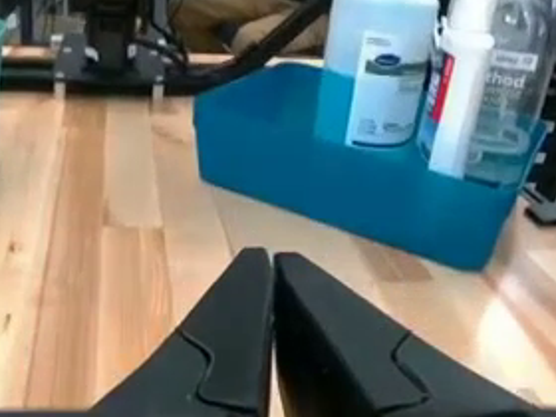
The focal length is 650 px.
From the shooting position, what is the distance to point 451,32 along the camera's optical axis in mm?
436

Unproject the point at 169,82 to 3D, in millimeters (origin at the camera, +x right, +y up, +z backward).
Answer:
(-124, 144, -720)

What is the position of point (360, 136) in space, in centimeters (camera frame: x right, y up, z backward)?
(6.7, 6.1, -54.0)

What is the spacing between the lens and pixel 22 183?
0.50 m

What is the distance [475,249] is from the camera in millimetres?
452

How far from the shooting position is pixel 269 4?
2555mm

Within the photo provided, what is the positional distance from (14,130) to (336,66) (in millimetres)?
307

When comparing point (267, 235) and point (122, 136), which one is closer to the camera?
point (267, 235)

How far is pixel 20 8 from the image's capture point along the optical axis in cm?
251.5

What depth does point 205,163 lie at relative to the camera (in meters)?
0.53

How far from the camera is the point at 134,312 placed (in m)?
0.37

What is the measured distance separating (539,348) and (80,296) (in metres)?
0.27

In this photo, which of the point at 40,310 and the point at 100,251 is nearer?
the point at 40,310

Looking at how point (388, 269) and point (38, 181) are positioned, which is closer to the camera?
point (388, 269)

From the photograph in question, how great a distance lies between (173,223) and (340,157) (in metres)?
0.13

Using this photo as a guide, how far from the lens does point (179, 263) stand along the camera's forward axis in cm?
42.8

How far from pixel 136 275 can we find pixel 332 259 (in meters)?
0.14
